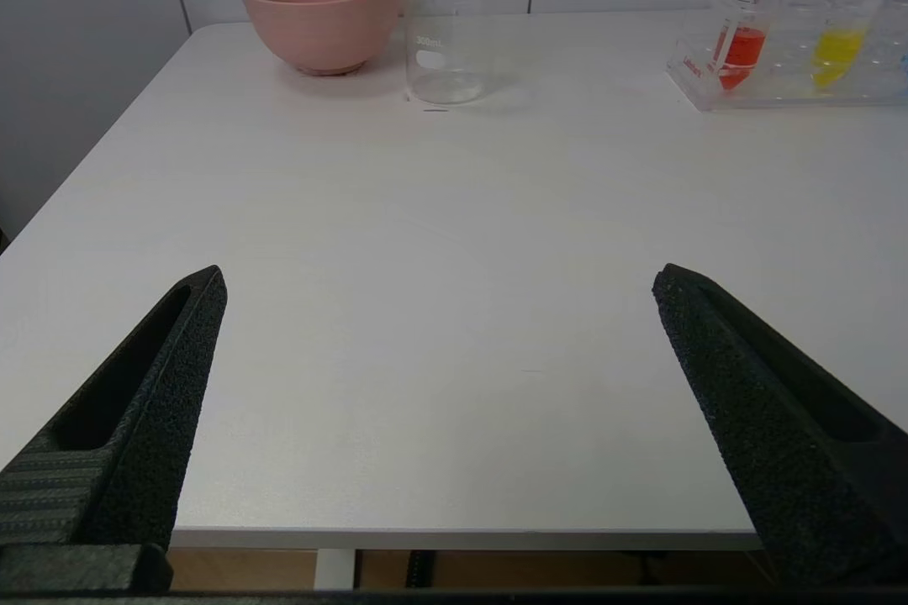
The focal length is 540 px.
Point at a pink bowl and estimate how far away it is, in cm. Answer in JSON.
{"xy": [326, 34], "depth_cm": 45.8}
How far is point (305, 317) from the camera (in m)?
0.29
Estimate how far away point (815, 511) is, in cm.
7.3
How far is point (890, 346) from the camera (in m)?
0.26
